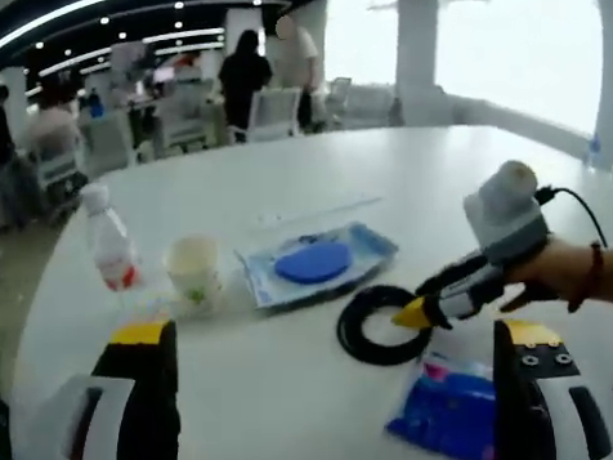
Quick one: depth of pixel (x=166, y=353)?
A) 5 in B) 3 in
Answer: B
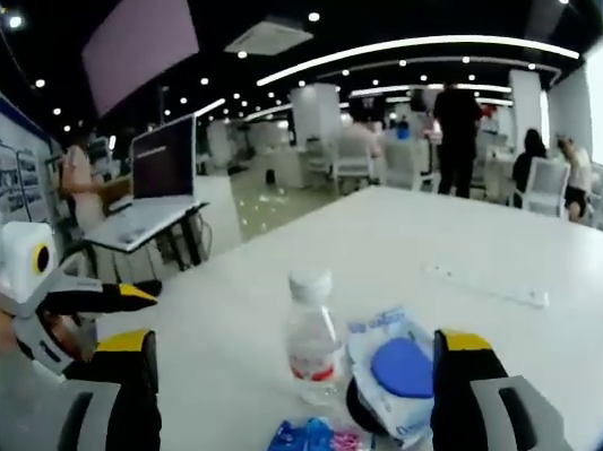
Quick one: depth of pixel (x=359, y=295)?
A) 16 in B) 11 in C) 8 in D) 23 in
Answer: A
